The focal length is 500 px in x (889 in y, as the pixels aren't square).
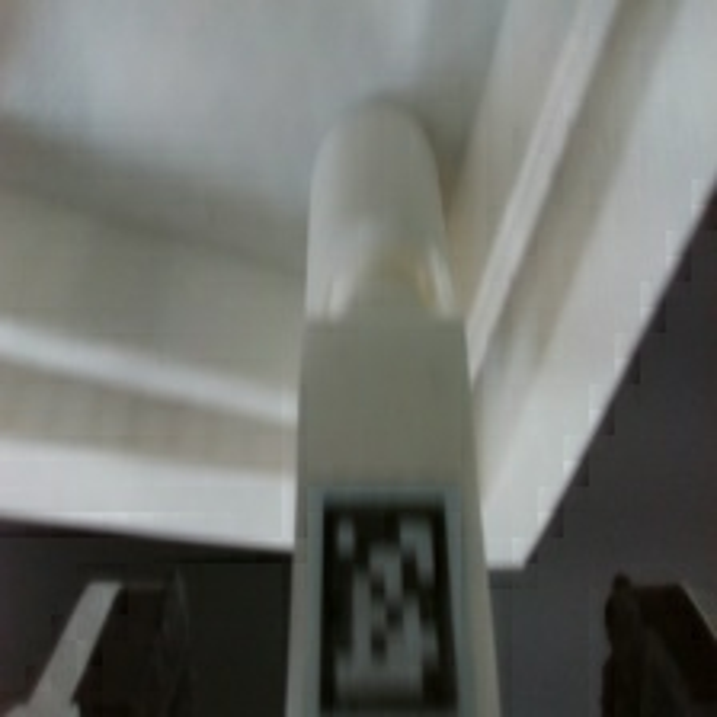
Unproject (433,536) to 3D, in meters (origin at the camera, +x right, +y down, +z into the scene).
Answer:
(0.011, 0.017, 0.082)

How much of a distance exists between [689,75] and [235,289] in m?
0.104

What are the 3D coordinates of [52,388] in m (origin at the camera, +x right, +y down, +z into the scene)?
(-0.081, 0.005, 0.133)

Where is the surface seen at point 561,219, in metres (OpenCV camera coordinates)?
(0.042, -0.016, 0.106)

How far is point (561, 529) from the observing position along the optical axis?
199 mm

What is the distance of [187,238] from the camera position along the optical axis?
135mm

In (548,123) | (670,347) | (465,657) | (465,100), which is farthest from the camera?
(670,347)

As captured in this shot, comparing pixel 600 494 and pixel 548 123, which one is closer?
pixel 548 123

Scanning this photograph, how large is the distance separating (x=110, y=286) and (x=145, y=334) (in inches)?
0.47

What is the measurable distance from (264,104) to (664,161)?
0.085 m

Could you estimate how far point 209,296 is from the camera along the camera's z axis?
5.13 inches

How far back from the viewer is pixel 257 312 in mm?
133

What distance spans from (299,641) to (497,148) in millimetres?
75

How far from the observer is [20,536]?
0.185m

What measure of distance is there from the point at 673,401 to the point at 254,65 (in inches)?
5.84

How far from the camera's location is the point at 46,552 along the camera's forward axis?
0.190 meters

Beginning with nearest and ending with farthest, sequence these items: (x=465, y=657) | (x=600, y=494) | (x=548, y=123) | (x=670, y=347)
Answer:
1. (x=465, y=657)
2. (x=548, y=123)
3. (x=670, y=347)
4. (x=600, y=494)

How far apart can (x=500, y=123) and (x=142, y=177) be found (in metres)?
0.087

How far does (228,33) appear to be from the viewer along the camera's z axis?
0.366 feet

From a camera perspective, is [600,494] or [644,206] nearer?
[644,206]

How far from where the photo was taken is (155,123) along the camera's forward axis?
120 millimetres

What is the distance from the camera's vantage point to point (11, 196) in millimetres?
125
